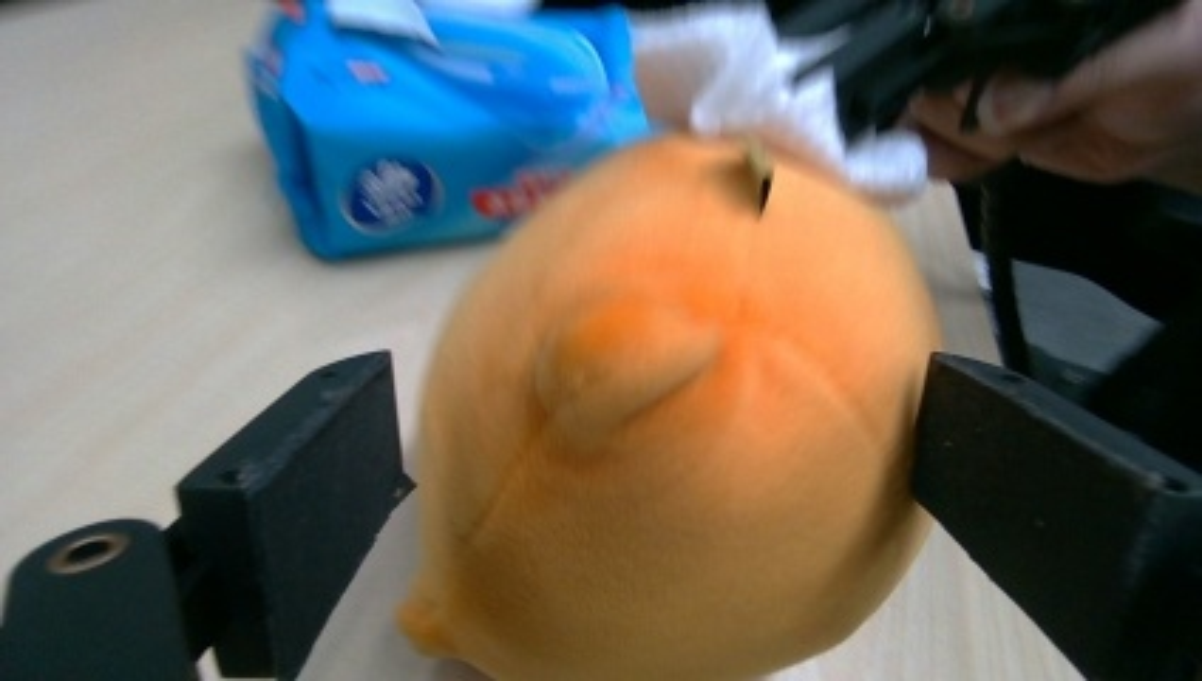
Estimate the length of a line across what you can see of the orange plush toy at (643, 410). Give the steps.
Actual size ≈ 7.3 cm
Edges: (424, 401), (911, 422)
Size in pixels = √((911 - 424)² + (422 - 401)²) = 487 px
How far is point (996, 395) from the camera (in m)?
0.077
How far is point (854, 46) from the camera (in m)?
0.129
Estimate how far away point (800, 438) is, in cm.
9.3
